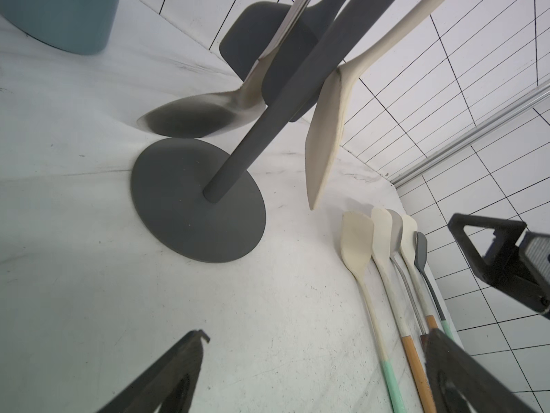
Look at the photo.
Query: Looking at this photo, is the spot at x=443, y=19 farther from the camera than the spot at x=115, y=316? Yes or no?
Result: yes
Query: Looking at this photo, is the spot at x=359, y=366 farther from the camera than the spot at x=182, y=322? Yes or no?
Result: yes
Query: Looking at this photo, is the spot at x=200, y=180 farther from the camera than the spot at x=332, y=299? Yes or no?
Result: no
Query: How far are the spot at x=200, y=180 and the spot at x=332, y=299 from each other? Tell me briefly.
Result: About 0.22 m, straight-line.
